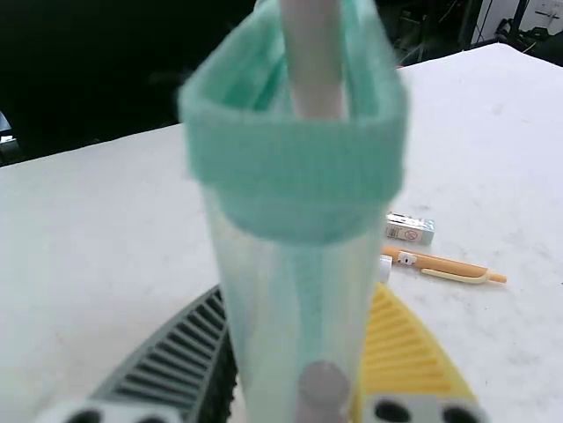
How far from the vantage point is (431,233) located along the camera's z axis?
32.3cm

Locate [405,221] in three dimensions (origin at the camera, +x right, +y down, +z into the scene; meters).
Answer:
(0.103, 0.008, 0.327)

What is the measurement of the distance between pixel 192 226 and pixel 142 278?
0.213 feet

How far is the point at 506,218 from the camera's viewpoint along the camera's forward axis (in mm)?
350

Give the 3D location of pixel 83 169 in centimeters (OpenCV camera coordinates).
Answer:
(-20.0, -4.3, 40.6)

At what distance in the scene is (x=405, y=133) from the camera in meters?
0.454

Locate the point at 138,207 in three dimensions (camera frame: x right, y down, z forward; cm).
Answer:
(-12.9, -0.4, 36.2)

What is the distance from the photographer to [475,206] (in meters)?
0.364

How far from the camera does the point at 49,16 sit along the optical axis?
1.546 feet

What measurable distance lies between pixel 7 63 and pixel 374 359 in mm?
588

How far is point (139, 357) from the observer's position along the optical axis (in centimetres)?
9.0

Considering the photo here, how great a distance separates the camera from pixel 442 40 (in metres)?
2.013

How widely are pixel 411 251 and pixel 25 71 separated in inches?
20.42

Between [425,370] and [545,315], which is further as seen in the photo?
[545,315]

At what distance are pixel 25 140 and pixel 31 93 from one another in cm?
11.3

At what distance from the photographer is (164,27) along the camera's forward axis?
55.4 centimetres

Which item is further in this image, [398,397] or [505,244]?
[505,244]

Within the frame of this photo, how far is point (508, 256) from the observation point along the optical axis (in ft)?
1.038

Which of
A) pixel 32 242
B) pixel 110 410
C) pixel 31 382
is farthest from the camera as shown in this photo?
pixel 32 242

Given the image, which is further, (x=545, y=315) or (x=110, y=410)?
(x=545, y=315)

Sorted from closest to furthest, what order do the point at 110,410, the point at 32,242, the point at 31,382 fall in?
the point at 110,410 → the point at 31,382 → the point at 32,242

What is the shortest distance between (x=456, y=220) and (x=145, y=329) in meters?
0.268

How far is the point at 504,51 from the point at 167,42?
542 mm
